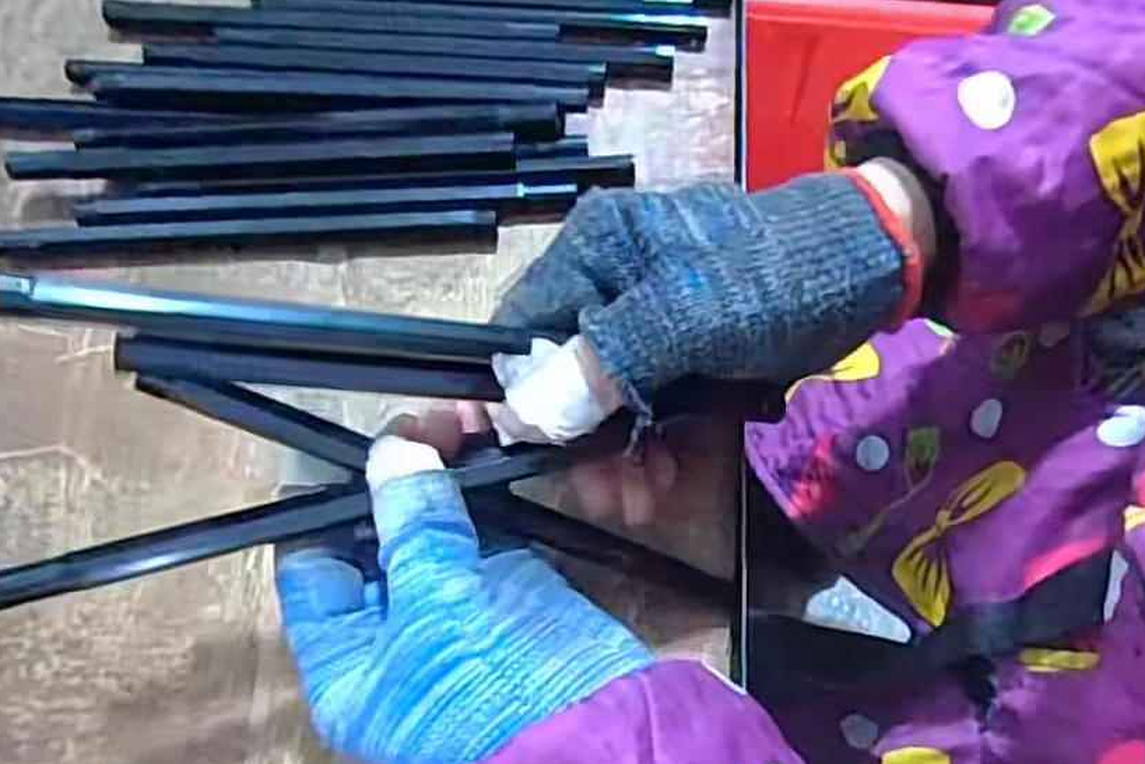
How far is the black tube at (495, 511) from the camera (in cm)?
27.3
